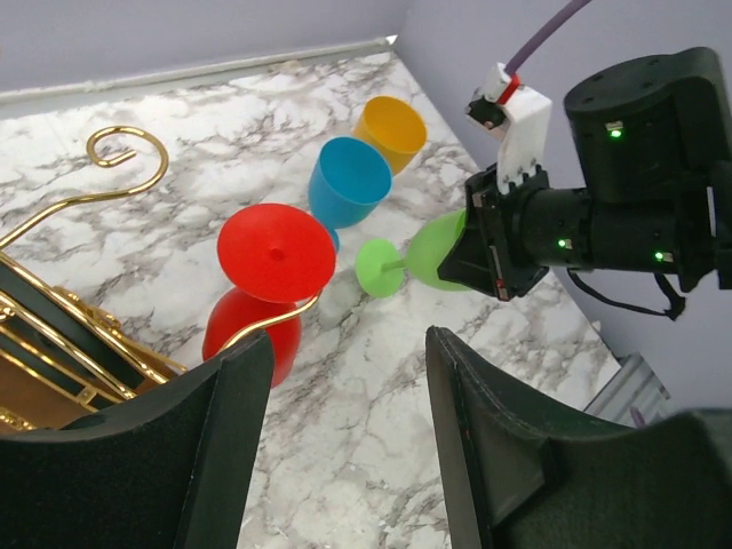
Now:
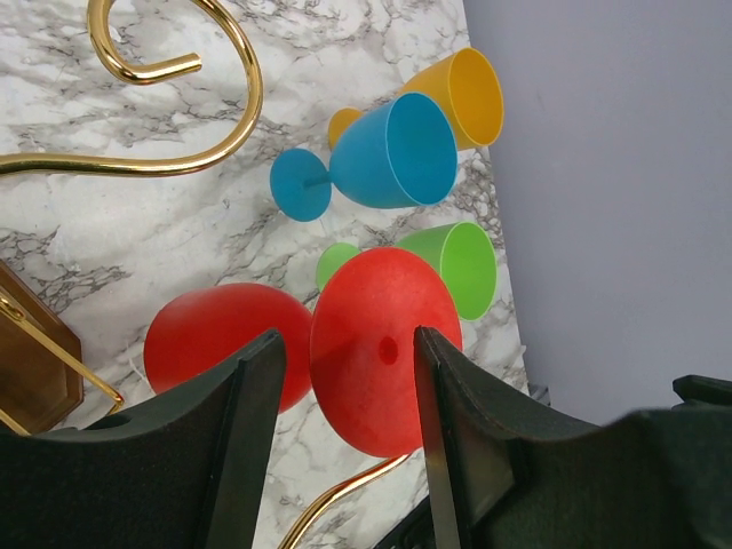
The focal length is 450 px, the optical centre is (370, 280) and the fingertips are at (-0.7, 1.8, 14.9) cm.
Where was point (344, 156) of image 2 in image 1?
[315, 202]
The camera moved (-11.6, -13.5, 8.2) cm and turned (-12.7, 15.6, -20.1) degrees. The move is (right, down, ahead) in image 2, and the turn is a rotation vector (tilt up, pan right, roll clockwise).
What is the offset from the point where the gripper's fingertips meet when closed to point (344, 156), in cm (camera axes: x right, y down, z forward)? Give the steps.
Match in image 1: (315, 202)
Lens distortion: small
Corrected for the turn = (315, 202) rotated by (12.7, -15.6, 20.1) degrees = (231, 45)
Parallax in x = 231 - 344 = -113 px
Pixels from centre = 231 - 370 = -139 px
Depth = (focal length * move right - pixels from centre * move ahead) / parallax = (450 * (-11.6) - (-139) * 8.2) / (-113) = (-5220 - (-1139.8)) / (-113) = -4080.2 / (-113) = 36.1 cm
Right of the camera = (x - centre x) * depth / focal length = (344 - 370) * 36.1 / 450 = -2.1 cm
Down from the camera = (y - centre y) * depth / focal length = (156 - 280) * 36.1 / 450 = -9.9 cm
Offset = (right, down, depth) - fingertips = (-2.1, -9.9, 36.1) - (-0.7, 1.8, 14.9) = (-1.4, -11.7, 21.2) cm
Between the fingers? no
